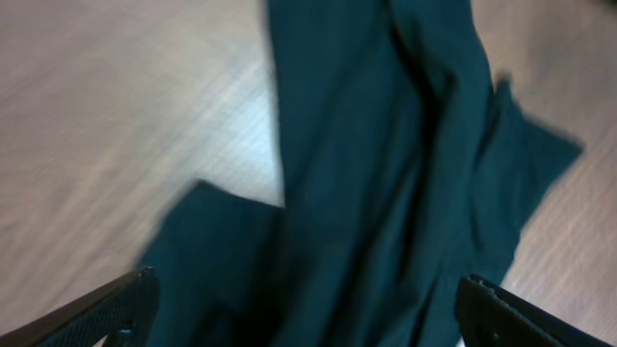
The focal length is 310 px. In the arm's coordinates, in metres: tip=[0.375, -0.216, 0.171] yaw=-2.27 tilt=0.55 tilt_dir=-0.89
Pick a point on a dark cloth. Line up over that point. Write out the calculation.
Dark cloth: pixel (420, 167)
Spot straight below the gripper: (285, 229)
Offset right in the image ≈ 0.116 m
Offset up in the image ≈ 0.055 m
Image right, in the arm's axes = (cos(yaw), sin(yaw)) = (cos(-2.27), sin(-2.27)) = (-0.644, -0.765)
Image up, in the arm's axes = (-sin(yaw), cos(yaw)) = (0.765, -0.644)
Move = offset right × image right + offset up × image up = 0.116 × (-0.644, -0.765) + 0.055 × (0.765, -0.644) = (-0.033, -0.124) m
Goal = tip + move = (0.375, -0.216) + (-0.033, -0.124) = (0.342, -0.340) m
Length of the move = √((-0.033)² + (-0.124)²) = 0.128 m
Lined up already (within 0.02 m)? 0.128 ≥ 0.02, so no
